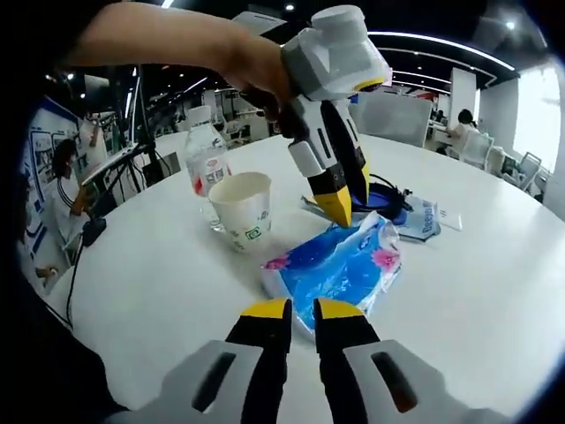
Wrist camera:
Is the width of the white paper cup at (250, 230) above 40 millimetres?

Yes.

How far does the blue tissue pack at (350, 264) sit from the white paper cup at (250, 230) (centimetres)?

Roughly 11.6 centimetres.

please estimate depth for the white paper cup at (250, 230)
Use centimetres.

Roughly 21.0 centimetres.

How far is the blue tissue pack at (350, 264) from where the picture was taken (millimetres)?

Roughly 178 millimetres.

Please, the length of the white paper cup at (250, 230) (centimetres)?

Roughly 10.2 centimetres.

